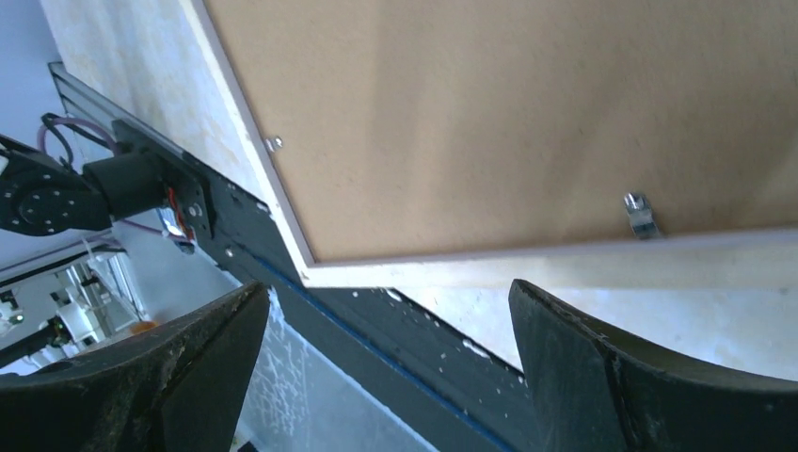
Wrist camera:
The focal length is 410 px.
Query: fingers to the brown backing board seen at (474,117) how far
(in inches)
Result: 3.3
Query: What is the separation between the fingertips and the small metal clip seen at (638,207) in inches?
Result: 3.7
